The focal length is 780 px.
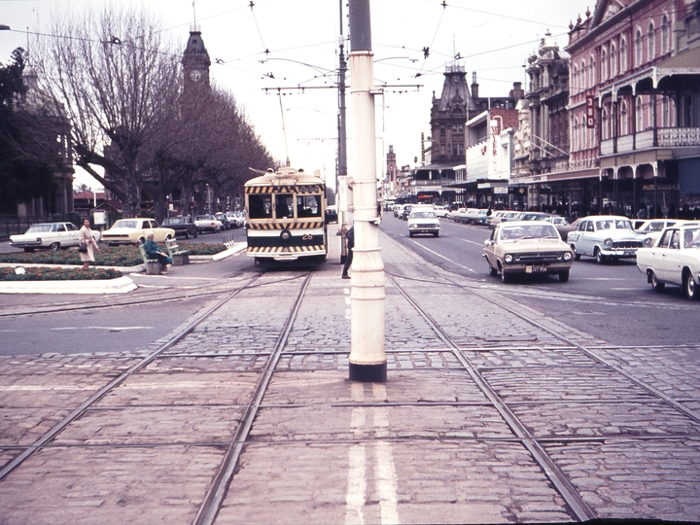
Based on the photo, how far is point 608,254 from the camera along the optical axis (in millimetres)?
26053

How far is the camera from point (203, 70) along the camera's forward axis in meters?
53.8

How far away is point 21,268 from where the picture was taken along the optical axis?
70.8ft

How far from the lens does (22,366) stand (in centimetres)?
964

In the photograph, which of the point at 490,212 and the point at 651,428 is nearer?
the point at 651,428

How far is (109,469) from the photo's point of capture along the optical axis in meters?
5.70

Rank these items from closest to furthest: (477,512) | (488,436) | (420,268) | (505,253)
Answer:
(477,512)
(488,436)
(505,253)
(420,268)

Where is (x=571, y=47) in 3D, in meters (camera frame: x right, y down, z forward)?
(15.57, -15.16, 55.07)

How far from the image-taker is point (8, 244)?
47230 millimetres

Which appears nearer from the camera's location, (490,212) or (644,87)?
(644,87)

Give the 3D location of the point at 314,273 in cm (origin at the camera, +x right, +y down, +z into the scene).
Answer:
(-109, 34, 2404)

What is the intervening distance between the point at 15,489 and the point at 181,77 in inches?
1442

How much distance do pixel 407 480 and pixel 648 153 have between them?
1340 inches

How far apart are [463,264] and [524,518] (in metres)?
23.2

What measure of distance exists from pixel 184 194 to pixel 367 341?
206 feet

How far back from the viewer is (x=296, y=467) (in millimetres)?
5651

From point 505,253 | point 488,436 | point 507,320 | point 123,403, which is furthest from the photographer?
point 505,253

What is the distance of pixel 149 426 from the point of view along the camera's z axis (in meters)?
6.81

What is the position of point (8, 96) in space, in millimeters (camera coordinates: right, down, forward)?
(-17635, -8553, 40300)

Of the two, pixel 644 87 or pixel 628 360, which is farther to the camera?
pixel 644 87

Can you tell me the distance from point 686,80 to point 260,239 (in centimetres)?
2135

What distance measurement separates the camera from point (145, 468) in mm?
5707

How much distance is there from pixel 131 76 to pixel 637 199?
2698 cm
